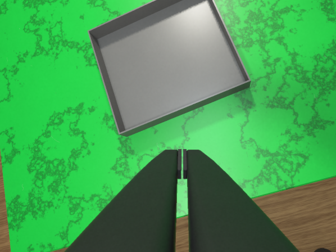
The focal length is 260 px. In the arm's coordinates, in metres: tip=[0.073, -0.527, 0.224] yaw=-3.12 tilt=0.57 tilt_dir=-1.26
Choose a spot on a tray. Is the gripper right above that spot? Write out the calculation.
Tray: pixel (167, 59)
Spot straight below the gripper: (215, 162)
Gap right in the picture ≈ -0.076 m
Gap up in the picture ≈ 0.171 m
Picture right, in the arm's axes = (cos(yaw), sin(yaw)) = (cos(-3.12), sin(-3.12)) = (-1.000, -0.022)
Picture up, in the arm's axes = (-sin(yaw), cos(yaw)) = (0.022, -1.000)
Move = gap right · picture right + gap up · picture up = -0.076 · (-1.000, -0.022) + 0.171 · (0.022, -1.000) = (0.080, -0.169) m
New position = tip + move = (0.073, -0.527) + (0.080, -0.169) = (0.153, -0.696) m
Length of the move = √(0.080² + (-0.169)²) = 0.187 m
Lined up (within 0.02 m)? 0.187 ≥ 0.02, so no
